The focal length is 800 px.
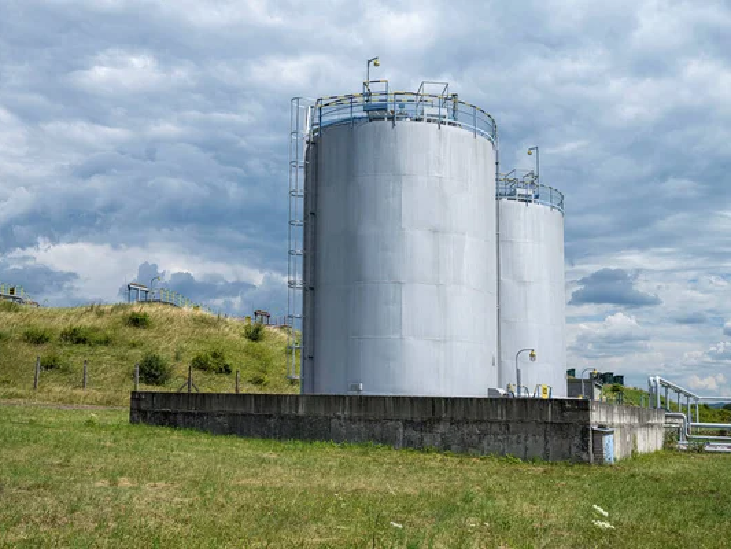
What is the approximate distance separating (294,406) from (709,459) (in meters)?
13.2

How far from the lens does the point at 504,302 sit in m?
34.3

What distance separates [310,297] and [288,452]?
8.32 m

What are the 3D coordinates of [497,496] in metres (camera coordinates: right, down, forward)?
(2.26, 3.81, 13.70)

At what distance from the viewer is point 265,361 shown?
60075 mm

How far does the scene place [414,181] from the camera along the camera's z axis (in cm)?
2563

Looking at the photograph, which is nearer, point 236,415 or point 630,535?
point 630,535

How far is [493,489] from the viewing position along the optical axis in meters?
14.5

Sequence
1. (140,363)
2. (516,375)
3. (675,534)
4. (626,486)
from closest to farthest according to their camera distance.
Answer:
(675,534) < (626,486) < (516,375) < (140,363)

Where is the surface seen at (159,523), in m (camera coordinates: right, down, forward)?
(-2.56, 3.09, 9.89)

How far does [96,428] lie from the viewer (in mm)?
23464

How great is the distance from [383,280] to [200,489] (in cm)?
1315

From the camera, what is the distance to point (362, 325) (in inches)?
990

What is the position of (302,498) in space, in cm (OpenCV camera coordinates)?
(-97, 345, 1223)

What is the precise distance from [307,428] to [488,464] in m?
5.82

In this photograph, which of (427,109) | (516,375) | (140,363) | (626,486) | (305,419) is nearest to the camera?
(626,486)

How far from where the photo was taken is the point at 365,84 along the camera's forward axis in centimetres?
2769

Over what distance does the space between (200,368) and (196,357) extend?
118cm

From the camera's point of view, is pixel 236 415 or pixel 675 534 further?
pixel 236 415

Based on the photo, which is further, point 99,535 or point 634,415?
point 634,415

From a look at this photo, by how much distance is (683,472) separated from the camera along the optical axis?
1966 centimetres

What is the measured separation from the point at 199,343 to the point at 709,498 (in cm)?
5065

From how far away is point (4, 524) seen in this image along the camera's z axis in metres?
9.49
